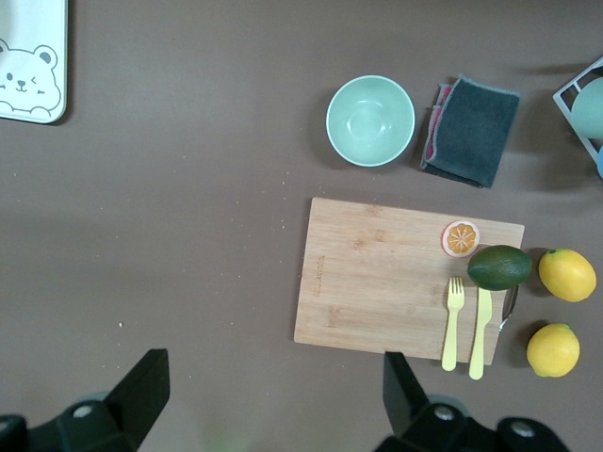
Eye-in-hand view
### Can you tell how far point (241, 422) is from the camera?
25.1 in.

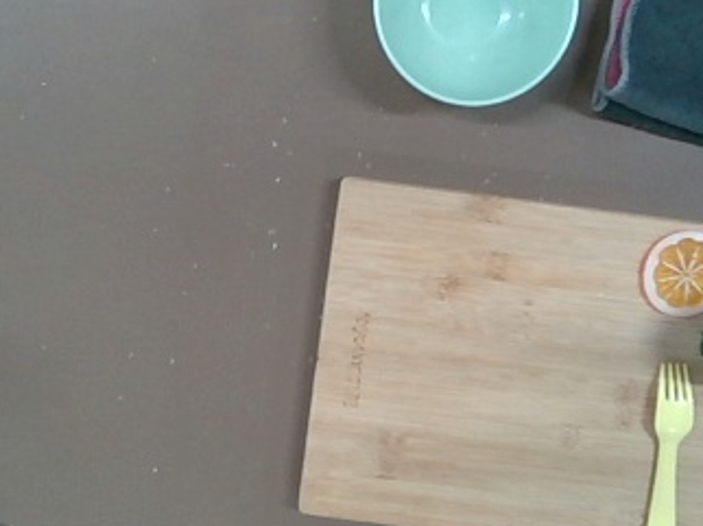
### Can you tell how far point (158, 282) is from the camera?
22.7 in.

